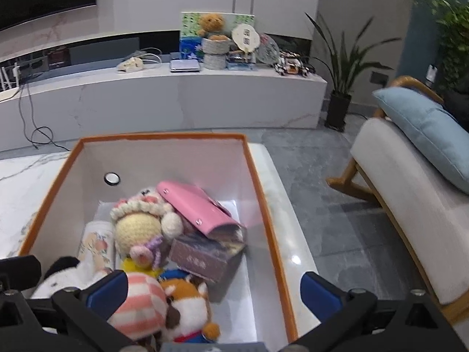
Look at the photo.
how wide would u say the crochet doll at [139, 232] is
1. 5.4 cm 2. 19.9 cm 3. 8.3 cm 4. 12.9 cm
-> 3
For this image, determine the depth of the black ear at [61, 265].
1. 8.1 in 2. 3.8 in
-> 1
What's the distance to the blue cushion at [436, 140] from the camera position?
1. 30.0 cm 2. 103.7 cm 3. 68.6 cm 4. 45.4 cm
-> 4
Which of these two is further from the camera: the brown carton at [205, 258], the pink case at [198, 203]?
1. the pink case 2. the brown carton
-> 1
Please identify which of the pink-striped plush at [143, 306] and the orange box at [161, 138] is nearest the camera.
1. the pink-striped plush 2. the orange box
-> 1
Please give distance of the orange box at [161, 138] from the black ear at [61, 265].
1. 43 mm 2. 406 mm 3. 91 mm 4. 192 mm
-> 4
